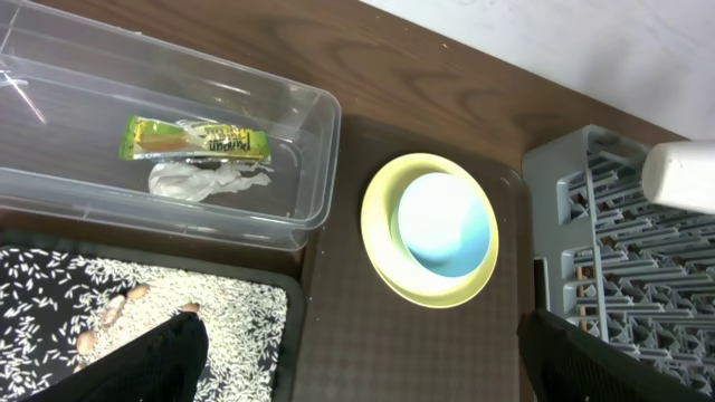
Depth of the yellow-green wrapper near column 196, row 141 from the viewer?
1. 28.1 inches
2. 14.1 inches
2
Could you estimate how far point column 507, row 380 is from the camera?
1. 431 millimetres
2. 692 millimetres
1
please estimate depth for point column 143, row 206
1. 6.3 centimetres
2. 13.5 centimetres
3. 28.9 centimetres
3
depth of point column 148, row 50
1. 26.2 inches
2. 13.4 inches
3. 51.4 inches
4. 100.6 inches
2
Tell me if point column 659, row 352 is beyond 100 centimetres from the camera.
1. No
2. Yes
1
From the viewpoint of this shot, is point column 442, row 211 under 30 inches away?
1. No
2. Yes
2
